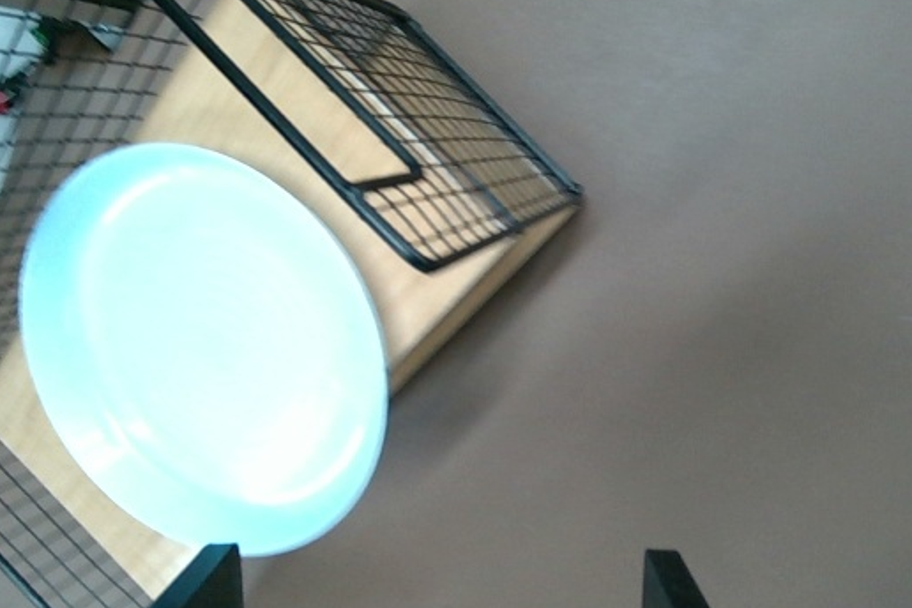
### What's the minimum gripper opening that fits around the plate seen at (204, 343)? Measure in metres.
0.188

